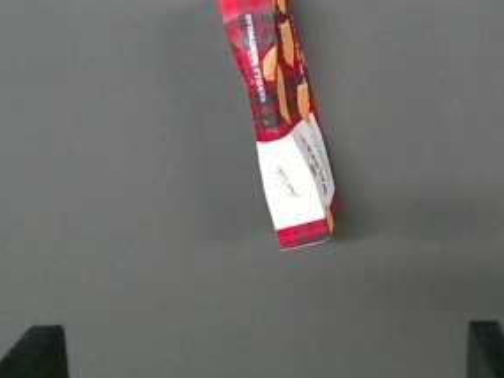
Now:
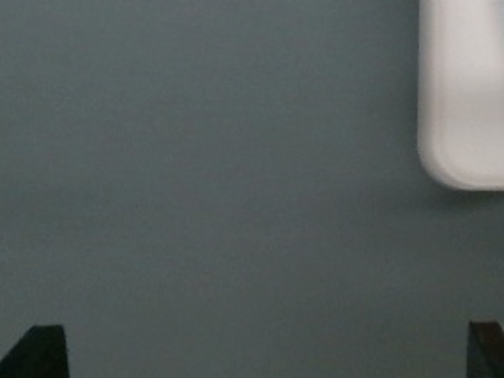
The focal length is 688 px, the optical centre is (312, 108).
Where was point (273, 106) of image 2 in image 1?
out of view
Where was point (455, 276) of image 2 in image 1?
out of view
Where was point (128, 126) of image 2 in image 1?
[384, 31]
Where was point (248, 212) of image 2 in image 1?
[481, 103]
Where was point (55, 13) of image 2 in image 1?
out of view
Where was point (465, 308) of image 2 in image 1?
out of view
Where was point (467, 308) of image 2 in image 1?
out of view
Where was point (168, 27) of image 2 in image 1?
out of view
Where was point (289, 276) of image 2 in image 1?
out of view
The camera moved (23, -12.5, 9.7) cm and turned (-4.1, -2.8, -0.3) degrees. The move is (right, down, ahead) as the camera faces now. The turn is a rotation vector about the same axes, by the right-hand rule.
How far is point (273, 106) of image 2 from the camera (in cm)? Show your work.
Match in image 1: out of view, so can't triangulate
Depth ≈ 49.2 cm
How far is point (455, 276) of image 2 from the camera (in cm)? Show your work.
Match in image 1: out of view, so can't triangulate
Depth ≈ 50.6 cm
